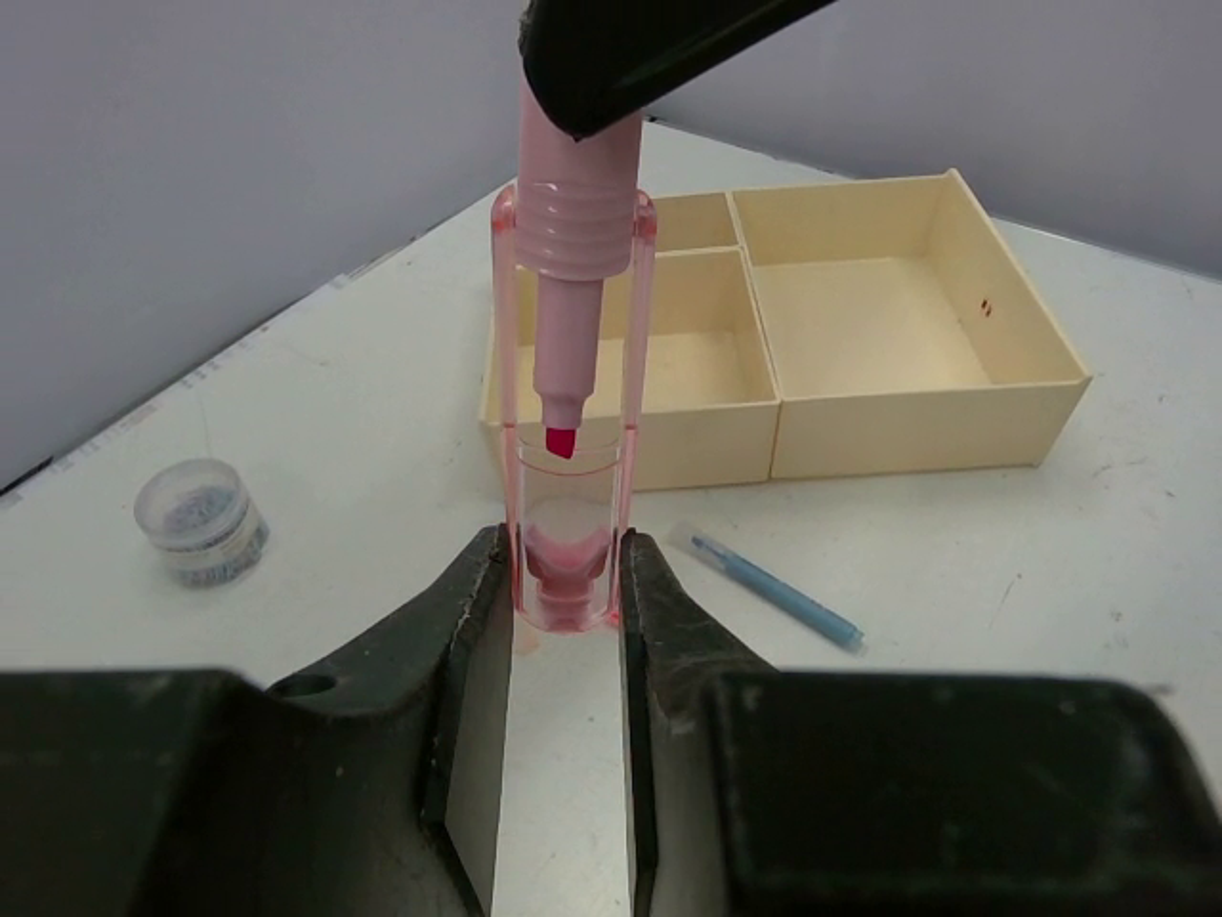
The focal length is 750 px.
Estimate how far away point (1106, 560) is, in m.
0.41
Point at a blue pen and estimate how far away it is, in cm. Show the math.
Location: (774, 589)
Edges: (675, 531), (861, 644)
Size in pixels = sqrt((861 - 675)^2 + (644 - 531)^2) = 218 px
True size: about 12.0 cm
Depth = focal length * true size / size in pixels = 750 * 12.0 / 218 = 41.3 cm
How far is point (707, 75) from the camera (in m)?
0.78
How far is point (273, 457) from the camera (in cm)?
51.2
